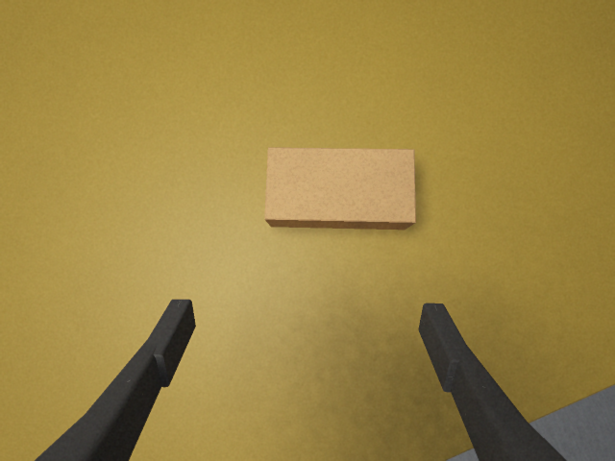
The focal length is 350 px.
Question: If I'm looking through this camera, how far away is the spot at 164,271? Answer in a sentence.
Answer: Relative to the camera, the spot at 164,271 sits at a depth of 284mm.

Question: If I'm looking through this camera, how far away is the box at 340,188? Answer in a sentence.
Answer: Relative to the camera, the box at 340,188 sits at a depth of 253mm.

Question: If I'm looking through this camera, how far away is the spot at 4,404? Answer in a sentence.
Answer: Relative to the camera, the spot at 4,404 sits at a depth of 272mm.

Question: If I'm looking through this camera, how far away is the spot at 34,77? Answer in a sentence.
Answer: Relative to the camera, the spot at 34,77 sits at a depth of 316mm.

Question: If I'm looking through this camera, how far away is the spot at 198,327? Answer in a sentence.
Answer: Relative to the camera, the spot at 198,327 sits at a depth of 276mm.

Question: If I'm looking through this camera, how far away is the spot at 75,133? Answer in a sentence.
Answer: Relative to the camera, the spot at 75,133 sits at a depth of 306mm.

